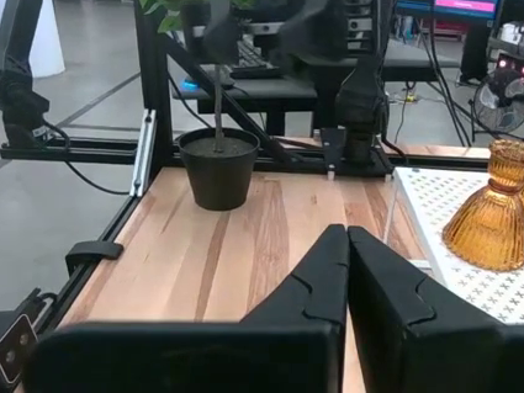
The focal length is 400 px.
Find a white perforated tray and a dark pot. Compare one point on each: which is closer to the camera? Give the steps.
White perforated tray: pixel (520, 296), depth ≈ 28.2 cm
Dark pot: pixel (218, 171), depth ≈ 56.8 cm
Compare the depths: 28.2 < 56.8
Closer to the camera: white perforated tray
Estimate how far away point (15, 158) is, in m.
0.712
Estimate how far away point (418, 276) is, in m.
0.072
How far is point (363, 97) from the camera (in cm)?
67.8
